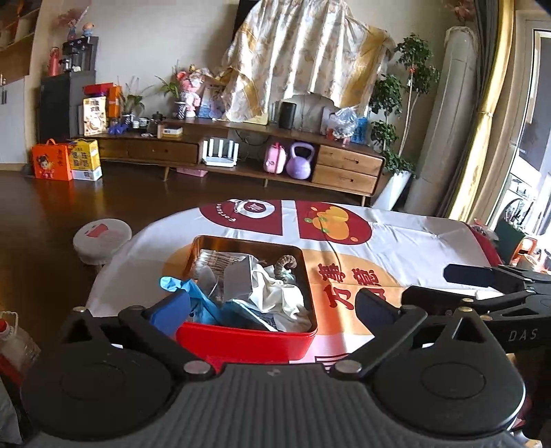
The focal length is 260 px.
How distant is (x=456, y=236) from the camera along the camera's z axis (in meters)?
0.697

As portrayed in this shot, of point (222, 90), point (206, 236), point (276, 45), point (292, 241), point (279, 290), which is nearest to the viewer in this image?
point (279, 290)

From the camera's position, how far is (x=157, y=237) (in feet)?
1.624

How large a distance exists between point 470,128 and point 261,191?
5.835 ft

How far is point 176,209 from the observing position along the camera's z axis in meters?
1.579

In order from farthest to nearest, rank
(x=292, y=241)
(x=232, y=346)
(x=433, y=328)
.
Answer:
(x=292, y=241) > (x=232, y=346) > (x=433, y=328)

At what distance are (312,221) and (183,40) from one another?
1917 mm

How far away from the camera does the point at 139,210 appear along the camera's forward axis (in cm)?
149.0

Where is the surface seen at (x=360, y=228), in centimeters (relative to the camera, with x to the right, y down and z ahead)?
(23.7, -0.3, 67.5)

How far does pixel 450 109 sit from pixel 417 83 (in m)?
0.325

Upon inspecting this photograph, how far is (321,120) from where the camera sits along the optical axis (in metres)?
1.960

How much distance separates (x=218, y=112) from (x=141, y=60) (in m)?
0.870

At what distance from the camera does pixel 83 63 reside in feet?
4.793

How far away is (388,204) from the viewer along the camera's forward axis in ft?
6.534

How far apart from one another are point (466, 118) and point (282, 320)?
2115 millimetres

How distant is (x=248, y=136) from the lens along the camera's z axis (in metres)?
2.012

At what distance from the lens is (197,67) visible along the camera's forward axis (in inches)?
66.26

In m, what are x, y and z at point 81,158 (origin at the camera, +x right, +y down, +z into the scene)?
(-1.514, -0.565, 1.562)

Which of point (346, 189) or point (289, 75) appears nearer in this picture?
point (289, 75)

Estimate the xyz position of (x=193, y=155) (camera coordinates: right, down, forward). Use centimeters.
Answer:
(-57.7, -54.3, 176.2)

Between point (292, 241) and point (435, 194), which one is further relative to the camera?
point (435, 194)

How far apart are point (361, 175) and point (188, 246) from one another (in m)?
1.644

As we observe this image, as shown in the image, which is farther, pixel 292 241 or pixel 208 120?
pixel 208 120
